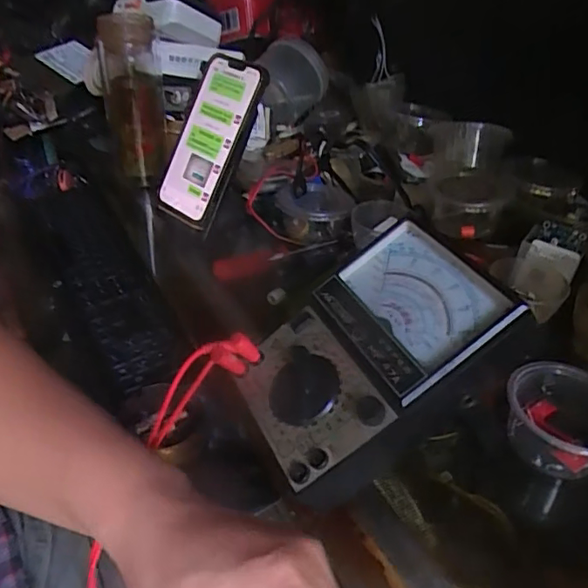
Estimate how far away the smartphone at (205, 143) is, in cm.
54.5
